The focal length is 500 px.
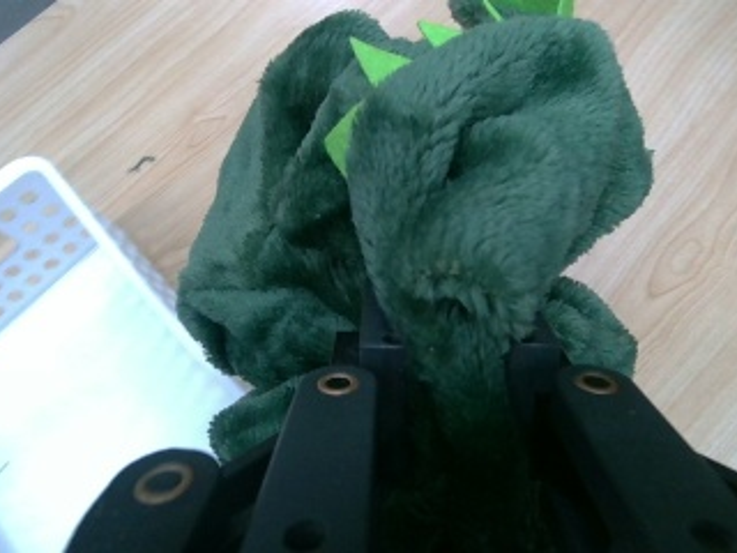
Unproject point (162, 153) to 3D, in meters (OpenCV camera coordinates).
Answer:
(-0.139, -0.083, 0.342)

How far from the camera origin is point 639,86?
309mm

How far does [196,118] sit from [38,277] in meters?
0.142

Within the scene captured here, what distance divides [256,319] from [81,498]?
9.55 inches

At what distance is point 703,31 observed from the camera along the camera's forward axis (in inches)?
12.38

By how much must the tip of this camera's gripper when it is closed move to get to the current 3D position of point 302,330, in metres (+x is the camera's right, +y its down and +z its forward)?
(-0.029, 0.005, 0.000)

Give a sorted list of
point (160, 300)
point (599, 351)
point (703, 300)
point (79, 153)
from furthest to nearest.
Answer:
point (79, 153)
point (703, 300)
point (160, 300)
point (599, 351)

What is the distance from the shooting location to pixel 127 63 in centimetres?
36.8

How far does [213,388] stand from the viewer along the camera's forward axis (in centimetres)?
29.0

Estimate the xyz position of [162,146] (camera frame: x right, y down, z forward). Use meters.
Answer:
(-0.140, -0.088, 0.344)

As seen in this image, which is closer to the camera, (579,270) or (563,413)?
(563,413)

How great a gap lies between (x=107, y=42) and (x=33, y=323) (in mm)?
213

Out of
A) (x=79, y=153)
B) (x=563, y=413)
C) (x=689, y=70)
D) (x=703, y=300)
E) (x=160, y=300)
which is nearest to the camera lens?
(x=563, y=413)

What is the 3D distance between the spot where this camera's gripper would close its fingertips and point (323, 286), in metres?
0.025

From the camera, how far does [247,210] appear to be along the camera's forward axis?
126mm

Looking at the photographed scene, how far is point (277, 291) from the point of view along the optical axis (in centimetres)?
12.0

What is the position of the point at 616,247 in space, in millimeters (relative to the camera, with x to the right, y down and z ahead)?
(143, -17, 282)

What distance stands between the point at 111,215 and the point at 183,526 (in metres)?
0.326

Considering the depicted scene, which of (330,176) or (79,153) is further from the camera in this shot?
(79,153)

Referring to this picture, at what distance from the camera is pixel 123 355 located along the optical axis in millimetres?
302

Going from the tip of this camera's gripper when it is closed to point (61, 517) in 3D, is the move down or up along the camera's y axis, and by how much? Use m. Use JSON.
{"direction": "down", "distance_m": 0.126}

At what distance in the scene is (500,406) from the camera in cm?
7.8

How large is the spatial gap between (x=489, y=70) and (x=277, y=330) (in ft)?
0.233

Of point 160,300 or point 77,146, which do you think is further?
point 77,146

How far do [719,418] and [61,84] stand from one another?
0.475 metres

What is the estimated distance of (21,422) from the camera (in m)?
0.298

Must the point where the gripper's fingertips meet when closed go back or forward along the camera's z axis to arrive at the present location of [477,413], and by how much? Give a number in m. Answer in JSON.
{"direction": "back", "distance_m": 0.035}
